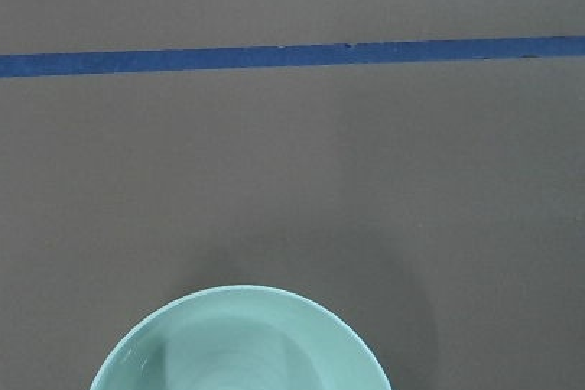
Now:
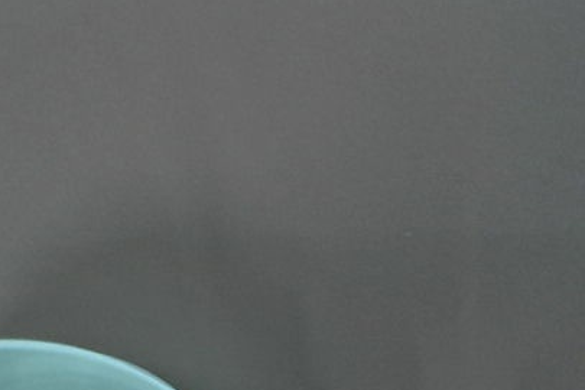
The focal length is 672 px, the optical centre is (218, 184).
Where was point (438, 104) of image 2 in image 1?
[431, 148]
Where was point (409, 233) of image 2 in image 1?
[420, 224]
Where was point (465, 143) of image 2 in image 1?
[448, 170]
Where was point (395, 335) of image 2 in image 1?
[415, 285]
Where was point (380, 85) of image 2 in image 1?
[398, 138]
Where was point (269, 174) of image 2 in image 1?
[337, 193]
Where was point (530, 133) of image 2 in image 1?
[484, 163]
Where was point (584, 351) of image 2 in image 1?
[521, 288]
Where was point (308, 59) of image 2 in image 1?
[356, 124]
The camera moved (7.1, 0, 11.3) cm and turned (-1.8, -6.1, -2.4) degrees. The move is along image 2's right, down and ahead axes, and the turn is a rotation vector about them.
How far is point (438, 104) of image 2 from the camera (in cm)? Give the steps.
Match in image 1: (431, 148)
Lens distortion: small
With the camera's turn undone = (431, 148) rotated by (1.8, 6.1, 2.4) degrees = (515, 136)
Parallax in x = 515 - 438 = 77 px
Pixels from centre = 515 - 218 = 297 px
Depth = (focal length * move right - pixels from centre * move ahead) / parallax = (672 * 7.1 - 297 * 11.3) / 77 = (4771.2 - 3356.1) / 77 = 1415.1 / 77 = 18.4 cm
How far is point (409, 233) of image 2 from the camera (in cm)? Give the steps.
Match in image 1: (420, 224)
Lens distortion: small
With the camera's turn undone = (420, 224) rotated by (1.8, 6.1, 2.4) degrees = (499, 214)
Parallax in x = 499 - 409 = 90 px
Pixels from centre = 499 - 218 = 281 px
Depth = (focal length * move right - pixels from centre * move ahead) / parallax = (672 * 7.1 - 281 * 11.3) / 90 = (4771.2 - 3175.3) / 90 = 1595.9 / 90 = 17.7 cm
